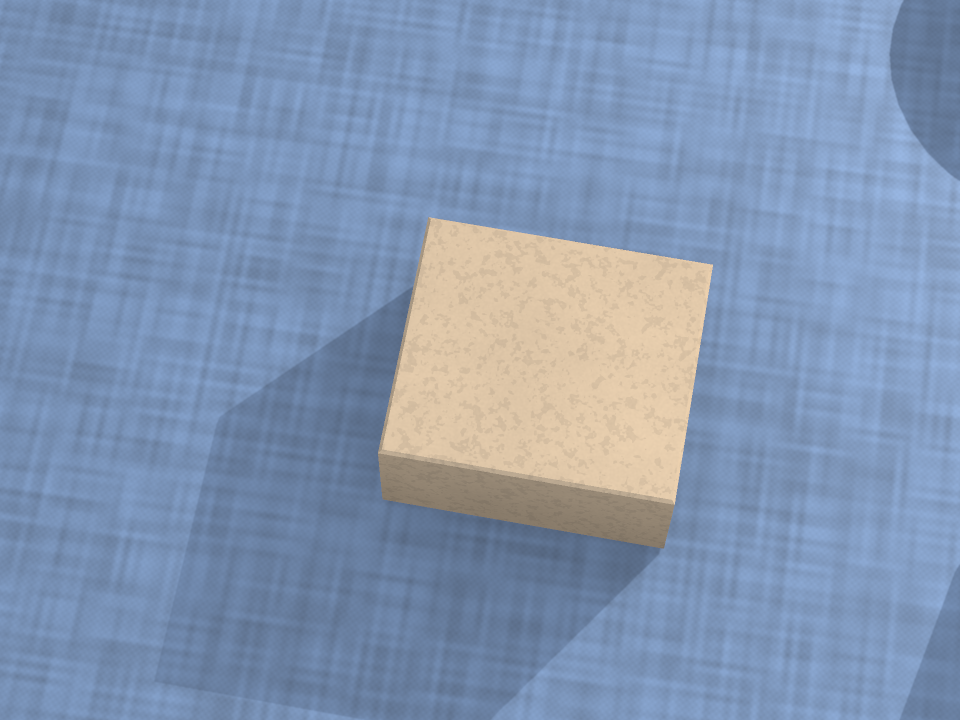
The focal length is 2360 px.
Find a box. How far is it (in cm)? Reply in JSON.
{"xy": [544, 382], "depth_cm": 55.3}
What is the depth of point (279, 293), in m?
0.598
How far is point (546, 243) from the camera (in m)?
0.567
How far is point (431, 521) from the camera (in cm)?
57.5
